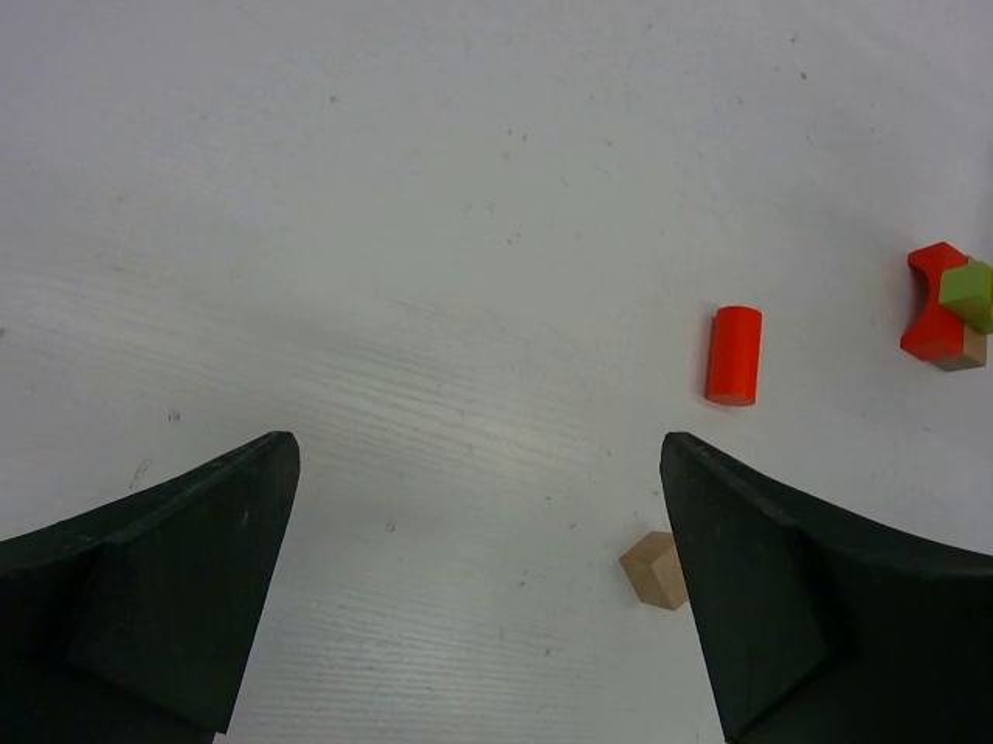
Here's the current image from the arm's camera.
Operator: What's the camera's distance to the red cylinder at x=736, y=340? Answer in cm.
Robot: ~32.4 cm
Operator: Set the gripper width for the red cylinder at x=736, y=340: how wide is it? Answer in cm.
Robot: ~2.5 cm
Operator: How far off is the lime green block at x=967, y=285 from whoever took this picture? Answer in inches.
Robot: ~15.3 in
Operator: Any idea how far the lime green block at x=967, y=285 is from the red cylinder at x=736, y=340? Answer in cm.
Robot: ~19.2 cm
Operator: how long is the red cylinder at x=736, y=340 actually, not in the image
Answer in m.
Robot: ~0.054 m
